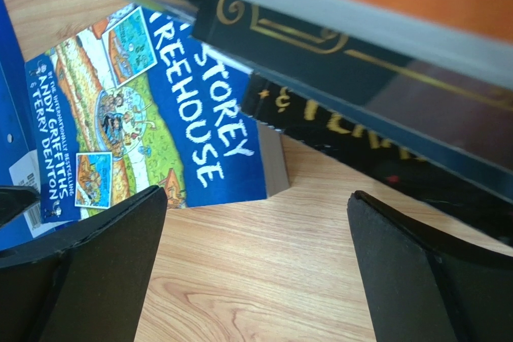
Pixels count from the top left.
**Do I correct left or right to get aligned with the book located at (x=141, y=125)? Return JSON.**
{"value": "left"}

**What's the depth of the book located at (x=141, y=125) in this frame, in m? Return JSON.**
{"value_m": 0.204}

